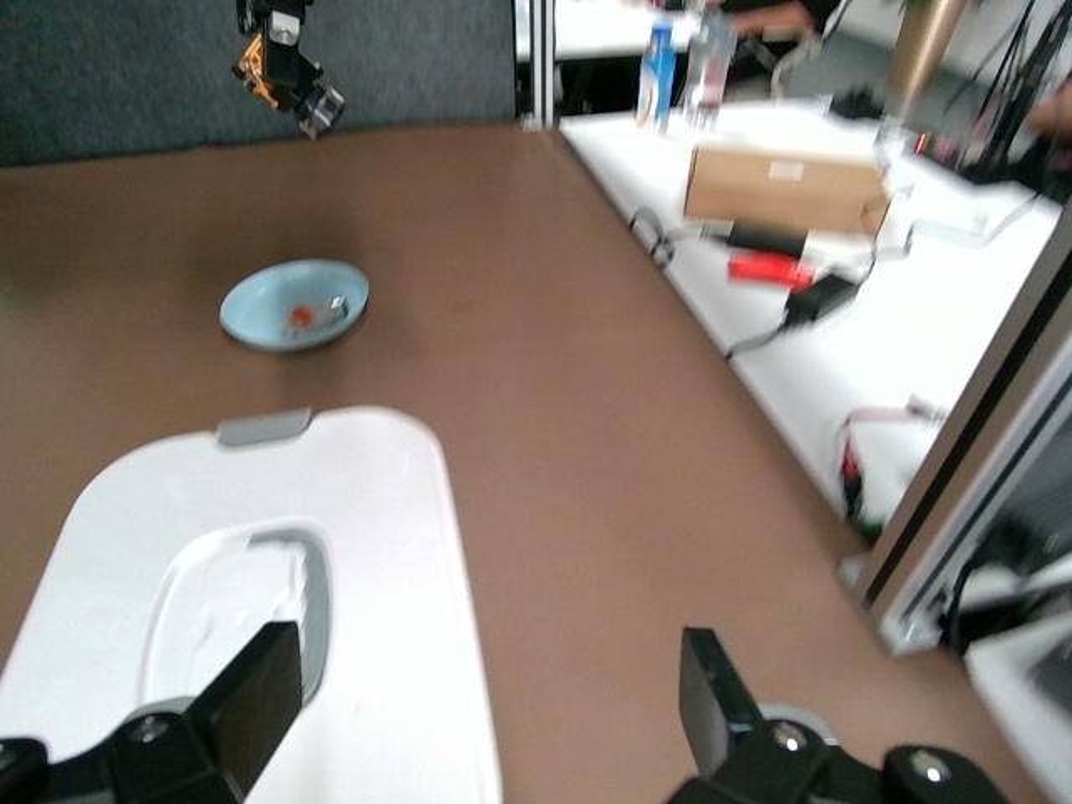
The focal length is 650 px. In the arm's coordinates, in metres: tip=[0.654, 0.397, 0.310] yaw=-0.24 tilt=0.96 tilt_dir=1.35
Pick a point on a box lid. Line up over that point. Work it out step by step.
Box lid: at (335, 553)
Going straight down, the gripper lands: below the image
Gap right in the image ≈ -0.110 m
Gap up in the image ≈ 0.144 m
Image right, in the arm's axes = (cos(yaw), sin(yaw)) = (cos(-0.24), sin(-0.24)) = (0.971, -0.238)
Image up, in the arm's axes = (-sin(yaw), cos(yaw)) = (0.238, 0.971)
Move = gap right × image right + gap up × image up = -0.110 × (0.971, -0.238) + 0.144 × (0.238, 0.971) = (-0.073, 0.166) m
New position = tip + move = (0.654, 0.397) + (-0.073, 0.166) = (0.581, 0.563) m
Distance to move = √((-0.073)² + 0.166²) = 0.181 m
Already lined up (within 0.02 m)? 0.181 ≥ 0.02, so no
